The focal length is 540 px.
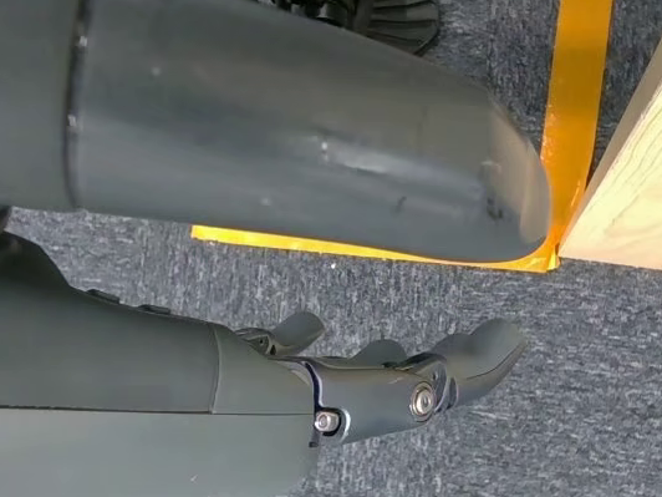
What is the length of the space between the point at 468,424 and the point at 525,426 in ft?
0.229

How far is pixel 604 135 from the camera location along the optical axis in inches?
24.84

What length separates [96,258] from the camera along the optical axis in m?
0.879

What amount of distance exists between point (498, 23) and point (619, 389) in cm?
48.5

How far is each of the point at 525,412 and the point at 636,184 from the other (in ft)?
1.596

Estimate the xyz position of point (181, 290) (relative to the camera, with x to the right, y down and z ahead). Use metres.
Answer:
(-0.222, 0.064, 0.822)

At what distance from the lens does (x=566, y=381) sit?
625 millimetres

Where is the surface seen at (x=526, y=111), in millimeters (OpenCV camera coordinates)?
(251, -175, 667)

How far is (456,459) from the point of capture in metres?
0.664

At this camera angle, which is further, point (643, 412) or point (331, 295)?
point (331, 295)

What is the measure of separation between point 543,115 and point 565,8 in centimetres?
14.0

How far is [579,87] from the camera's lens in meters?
0.646

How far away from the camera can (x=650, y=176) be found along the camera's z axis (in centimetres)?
20.4

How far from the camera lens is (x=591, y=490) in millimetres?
605

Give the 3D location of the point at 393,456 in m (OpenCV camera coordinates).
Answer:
(0.083, 0.272, 0.692)

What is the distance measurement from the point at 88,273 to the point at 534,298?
679 millimetres

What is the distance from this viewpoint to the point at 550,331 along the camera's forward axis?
63.6 centimetres

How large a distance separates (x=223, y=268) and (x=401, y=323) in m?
0.276

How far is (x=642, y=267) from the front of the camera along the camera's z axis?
59.3 centimetres
